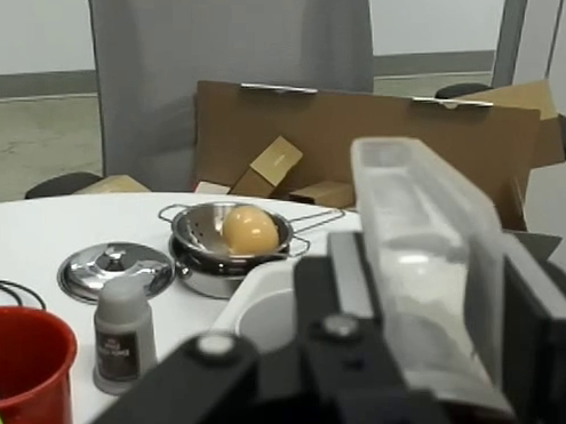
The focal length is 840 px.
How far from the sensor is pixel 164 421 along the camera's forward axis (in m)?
0.10

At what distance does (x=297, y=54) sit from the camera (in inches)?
49.13

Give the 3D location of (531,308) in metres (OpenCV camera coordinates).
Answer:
(0.042, 0.016, 0.143)

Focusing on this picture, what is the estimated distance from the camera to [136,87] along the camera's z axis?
3.763 ft

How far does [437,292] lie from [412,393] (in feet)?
0.17

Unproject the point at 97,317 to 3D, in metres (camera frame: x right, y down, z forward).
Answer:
(-0.123, 0.070, 0.555)

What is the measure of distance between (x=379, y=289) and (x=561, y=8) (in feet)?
5.07

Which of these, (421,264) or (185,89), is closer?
(421,264)

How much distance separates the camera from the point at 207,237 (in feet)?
2.31

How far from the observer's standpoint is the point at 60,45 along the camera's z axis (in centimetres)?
290.6

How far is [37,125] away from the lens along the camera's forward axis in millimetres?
2932

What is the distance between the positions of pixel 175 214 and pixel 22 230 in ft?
0.50

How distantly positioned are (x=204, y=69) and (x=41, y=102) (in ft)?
6.90

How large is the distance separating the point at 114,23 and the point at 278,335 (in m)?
0.74

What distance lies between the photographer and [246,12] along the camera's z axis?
3.914ft

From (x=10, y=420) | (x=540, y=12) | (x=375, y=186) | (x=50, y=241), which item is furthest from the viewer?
(x=540, y=12)

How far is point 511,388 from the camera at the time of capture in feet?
0.48

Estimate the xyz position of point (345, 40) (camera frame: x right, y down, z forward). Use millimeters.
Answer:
(95, -263, 1282)

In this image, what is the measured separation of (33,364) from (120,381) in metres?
0.08

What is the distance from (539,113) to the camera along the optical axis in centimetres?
106.1

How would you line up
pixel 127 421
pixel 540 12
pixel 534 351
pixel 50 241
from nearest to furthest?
pixel 127 421
pixel 534 351
pixel 50 241
pixel 540 12

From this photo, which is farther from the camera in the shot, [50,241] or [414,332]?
[50,241]

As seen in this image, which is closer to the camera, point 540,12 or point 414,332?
point 414,332
